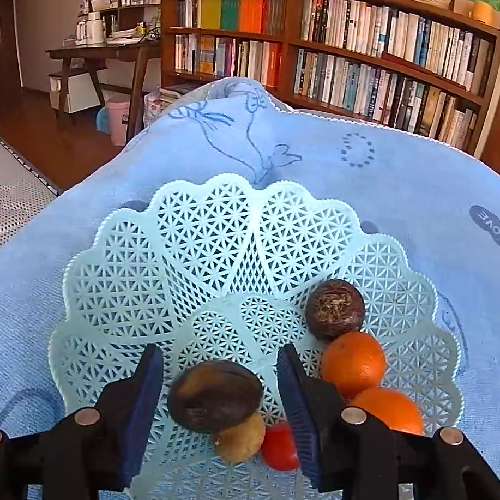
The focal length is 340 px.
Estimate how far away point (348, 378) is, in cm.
16.3
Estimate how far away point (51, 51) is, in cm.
204.1
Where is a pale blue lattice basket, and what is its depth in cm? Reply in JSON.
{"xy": [213, 272], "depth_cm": 22.2}
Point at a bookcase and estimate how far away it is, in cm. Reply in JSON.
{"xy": [316, 58], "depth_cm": 114.2}
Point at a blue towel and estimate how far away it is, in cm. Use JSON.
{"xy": [480, 263], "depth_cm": 26.9}
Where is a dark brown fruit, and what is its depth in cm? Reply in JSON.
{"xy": [213, 395], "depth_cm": 13.3}
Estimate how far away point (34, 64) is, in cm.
346.2
